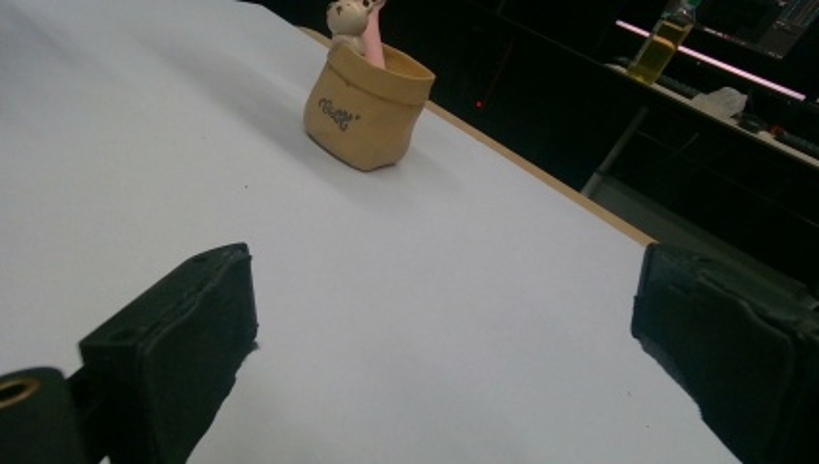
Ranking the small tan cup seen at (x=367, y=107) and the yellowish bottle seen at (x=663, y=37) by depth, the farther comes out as the yellowish bottle.
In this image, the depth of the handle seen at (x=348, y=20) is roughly 28 cm.
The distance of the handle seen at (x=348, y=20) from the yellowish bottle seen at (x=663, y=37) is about 113 cm.
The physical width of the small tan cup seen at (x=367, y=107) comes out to 8 cm.
